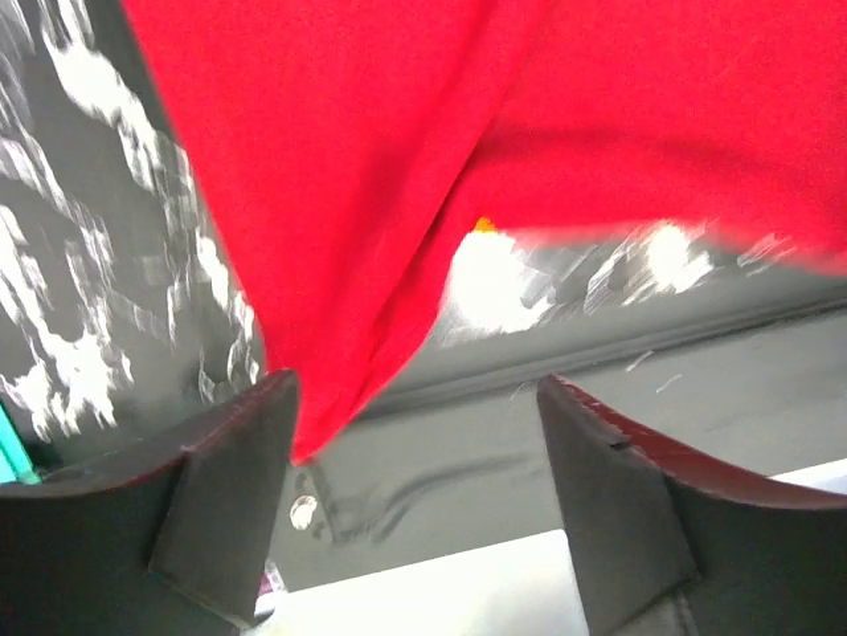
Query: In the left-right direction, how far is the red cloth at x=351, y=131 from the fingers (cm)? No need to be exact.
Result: left: 4
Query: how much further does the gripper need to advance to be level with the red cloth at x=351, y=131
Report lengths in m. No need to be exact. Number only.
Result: 0.16
